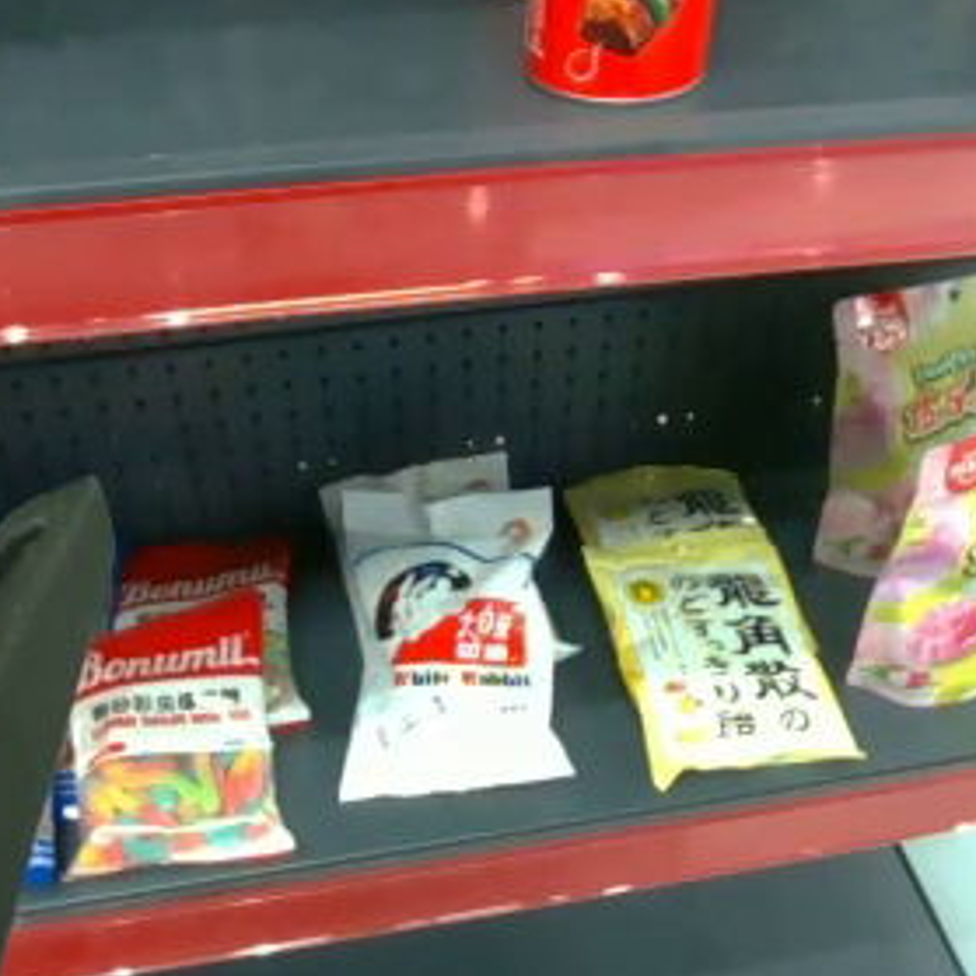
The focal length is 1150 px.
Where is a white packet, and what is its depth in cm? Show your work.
Position in the image: (439, 557)
Endpoints: (456, 498), (456, 788)
Span in the image = 788 − 498 = 290 px
Actual span ≈ 19.9 cm
Depth = focal length × actual span ÷ span in the image = 1150 × 19.9 ÷ 290 = 78.9 cm
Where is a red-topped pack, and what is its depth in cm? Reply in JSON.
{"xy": [183, 575], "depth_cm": 82.1}
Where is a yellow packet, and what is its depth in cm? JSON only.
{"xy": [725, 680], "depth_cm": 75.9}
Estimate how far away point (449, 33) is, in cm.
46.2
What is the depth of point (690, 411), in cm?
89.3
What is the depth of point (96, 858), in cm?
65.9
